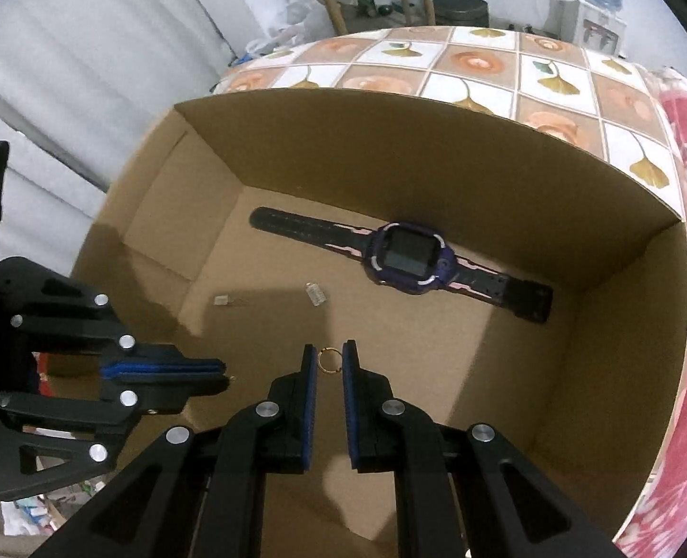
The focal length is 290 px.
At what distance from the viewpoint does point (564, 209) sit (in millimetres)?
105

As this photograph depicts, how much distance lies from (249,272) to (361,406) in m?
0.17

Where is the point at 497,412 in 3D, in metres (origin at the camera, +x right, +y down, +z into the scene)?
(0.095, 0.080, 0.148)

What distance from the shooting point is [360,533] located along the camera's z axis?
142 mm

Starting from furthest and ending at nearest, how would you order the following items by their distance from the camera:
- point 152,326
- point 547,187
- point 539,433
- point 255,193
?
point 255,193, point 152,326, point 539,433, point 547,187

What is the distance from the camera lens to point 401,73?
25.4cm

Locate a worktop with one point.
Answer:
(548, 76)

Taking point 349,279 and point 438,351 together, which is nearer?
point 438,351

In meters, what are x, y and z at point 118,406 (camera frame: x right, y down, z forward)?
(-0.084, 0.048, 0.078)

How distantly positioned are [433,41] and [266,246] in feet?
1.11

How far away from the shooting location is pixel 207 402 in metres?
0.20

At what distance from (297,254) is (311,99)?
11.6 cm

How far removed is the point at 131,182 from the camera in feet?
0.48

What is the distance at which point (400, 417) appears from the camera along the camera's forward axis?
0.239ft

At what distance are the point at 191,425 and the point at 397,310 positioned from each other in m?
0.18

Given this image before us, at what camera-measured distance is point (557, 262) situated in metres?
0.14

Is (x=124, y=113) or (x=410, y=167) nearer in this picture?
(x=410, y=167)

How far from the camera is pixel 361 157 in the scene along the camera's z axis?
0.15m
